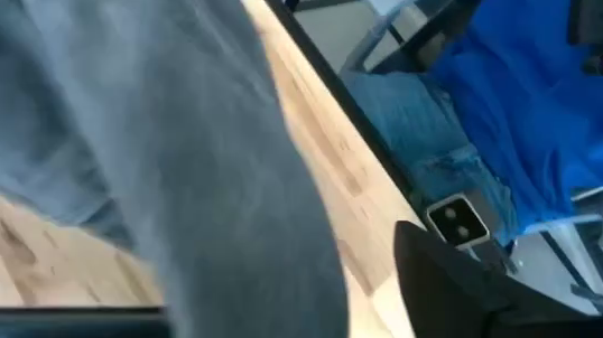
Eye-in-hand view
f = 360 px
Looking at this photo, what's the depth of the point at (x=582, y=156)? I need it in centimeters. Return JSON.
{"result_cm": 59.9}
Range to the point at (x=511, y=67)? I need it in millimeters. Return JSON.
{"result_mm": 634}
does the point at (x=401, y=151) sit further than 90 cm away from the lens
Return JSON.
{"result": false}
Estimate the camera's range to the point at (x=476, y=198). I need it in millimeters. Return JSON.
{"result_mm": 300}
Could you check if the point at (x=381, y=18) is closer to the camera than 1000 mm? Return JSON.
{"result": true}
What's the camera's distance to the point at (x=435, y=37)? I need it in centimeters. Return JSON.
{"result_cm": 91.9}
